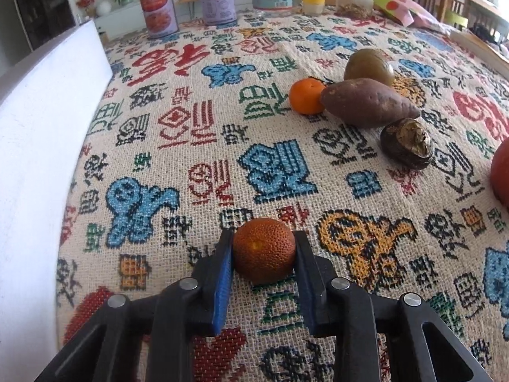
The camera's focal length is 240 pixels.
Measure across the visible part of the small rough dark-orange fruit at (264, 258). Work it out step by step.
True span: about 3.2 cm
Edges: (262, 217), (266, 284)
Span in pixels = sqrt((266 - 262)^2 + (284 - 217)^2) = 67 px
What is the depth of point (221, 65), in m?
0.268
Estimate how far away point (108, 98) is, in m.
0.250
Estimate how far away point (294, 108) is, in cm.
19.5
